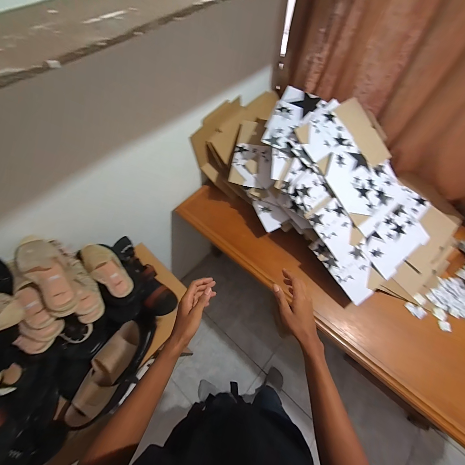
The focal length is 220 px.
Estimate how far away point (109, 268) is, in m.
0.654
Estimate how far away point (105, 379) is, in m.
0.615
